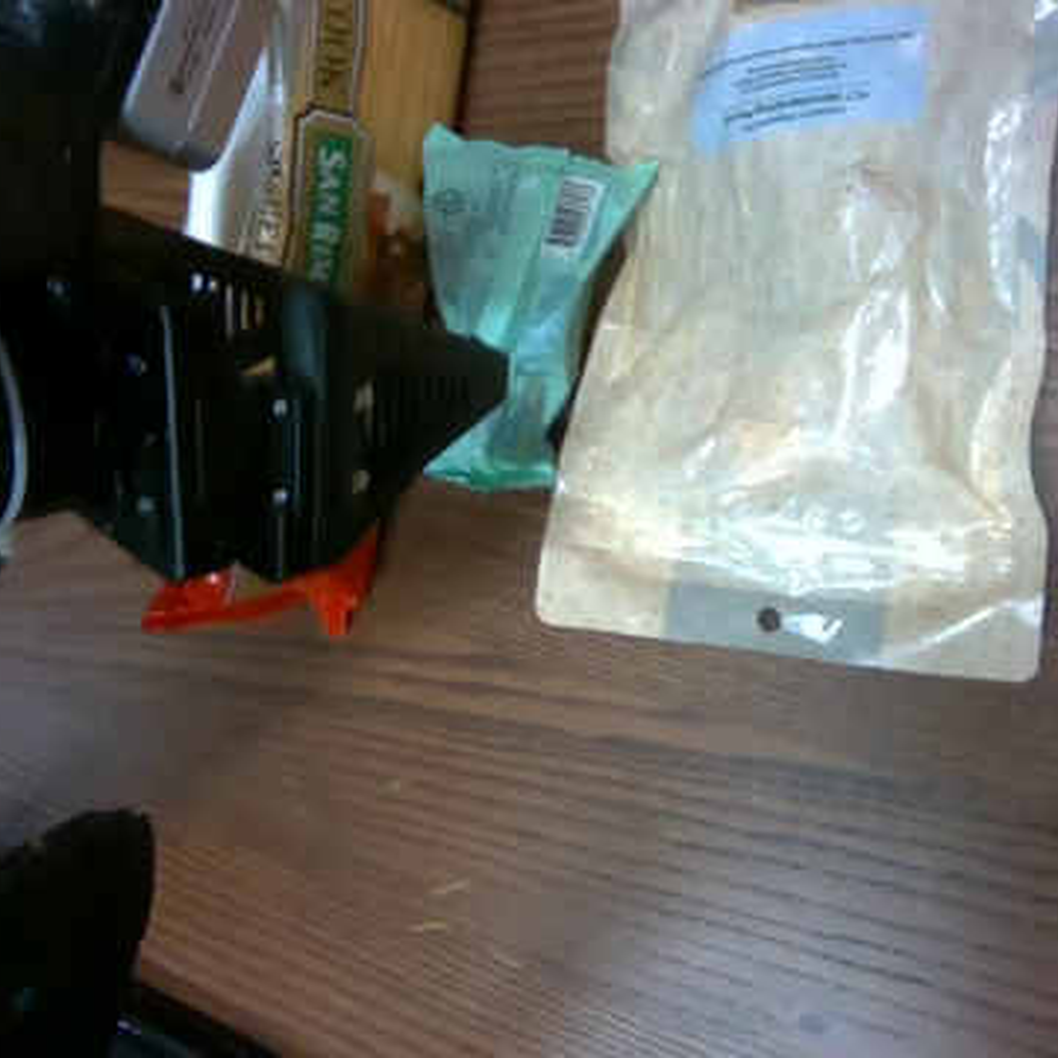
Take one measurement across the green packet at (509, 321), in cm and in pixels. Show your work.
Real size ~ 12.4 cm
Endpoints: (479, 489), (541, 148)
Size in pixels = sqrt((541 - 479)**2 + (489 - 148)**2) = 347 px
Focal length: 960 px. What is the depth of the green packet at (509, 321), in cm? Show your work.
Distance from the camera = focal length * real size / size in pixels = 960 * 12.4 / 347 = 34.3 cm
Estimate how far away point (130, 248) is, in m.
0.224
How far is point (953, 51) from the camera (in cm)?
27.6
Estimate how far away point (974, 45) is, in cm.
27.6
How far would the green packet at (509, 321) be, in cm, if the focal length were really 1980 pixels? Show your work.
Distance from the camera = focal length * real size / size in pixels = 1980 * 12.4 / 347 = 70.8 cm
